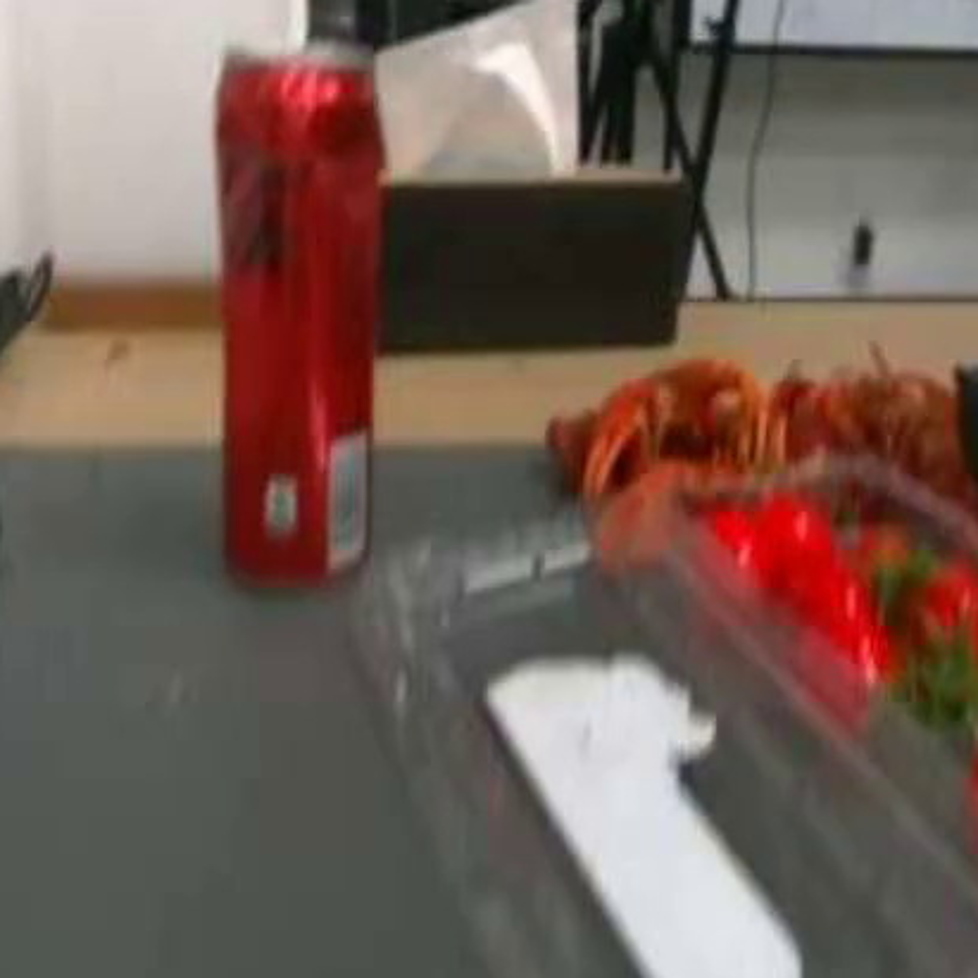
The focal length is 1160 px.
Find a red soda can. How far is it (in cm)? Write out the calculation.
Position in the image: (298, 122)
Edges: (224, 312), (377, 312)
Apparent span = 377 - 224 = 153 px
Physical span: about 5.3 cm
Depth = focal length * physical span / apparent span = 1160 * 5.3 / 153 = 40.2 cm
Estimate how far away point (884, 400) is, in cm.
50.7
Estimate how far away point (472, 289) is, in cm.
66.2
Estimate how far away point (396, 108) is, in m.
0.659
